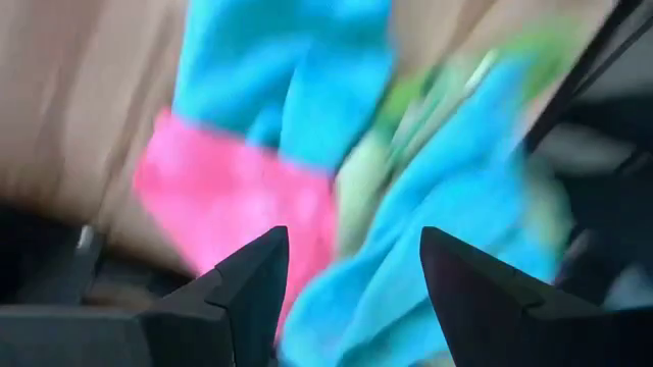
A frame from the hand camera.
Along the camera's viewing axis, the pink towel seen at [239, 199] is 21.3 cm out.
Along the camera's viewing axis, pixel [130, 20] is 20.6 cm out.
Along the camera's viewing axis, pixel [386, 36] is 22.8 cm out.
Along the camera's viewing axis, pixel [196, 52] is 19.9 cm out.
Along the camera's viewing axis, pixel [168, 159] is 20.3 cm out.
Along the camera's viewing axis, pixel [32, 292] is 21.7 cm out.
